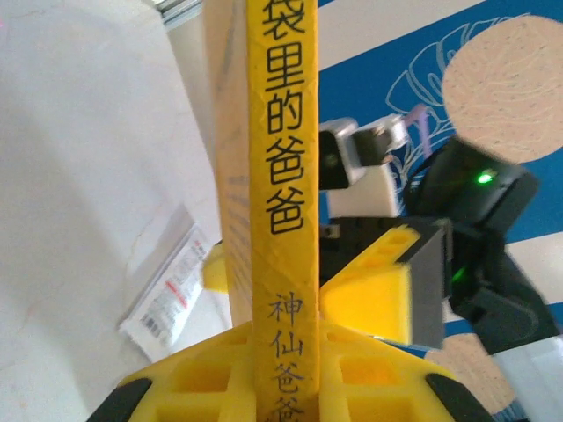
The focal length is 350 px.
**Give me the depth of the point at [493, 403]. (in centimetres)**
The camera is 65.4 centimetres from the point at [493, 403].

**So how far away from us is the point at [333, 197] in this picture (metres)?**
Close to 0.243 metres.

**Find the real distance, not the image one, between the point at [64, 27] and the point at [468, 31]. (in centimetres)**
It's about 62.2 centimetres.

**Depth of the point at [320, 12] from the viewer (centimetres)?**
About 65.6 centimetres.

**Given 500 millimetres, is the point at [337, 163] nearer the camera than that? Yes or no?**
Yes

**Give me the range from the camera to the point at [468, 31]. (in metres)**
Roughly 0.589 metres from the viewpoint.

